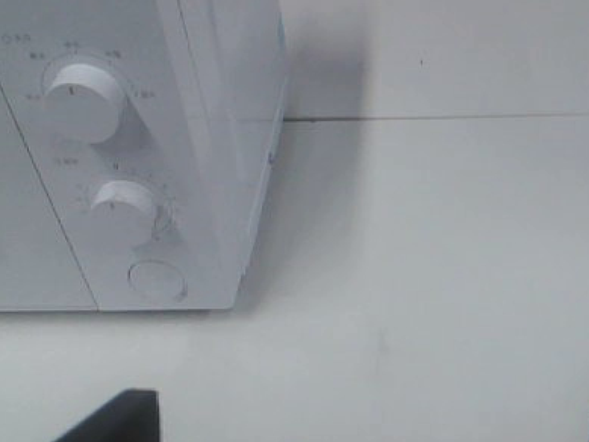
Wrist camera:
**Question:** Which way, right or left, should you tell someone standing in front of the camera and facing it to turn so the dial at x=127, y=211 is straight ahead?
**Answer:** right

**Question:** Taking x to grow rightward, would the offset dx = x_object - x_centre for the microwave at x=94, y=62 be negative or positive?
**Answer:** negative

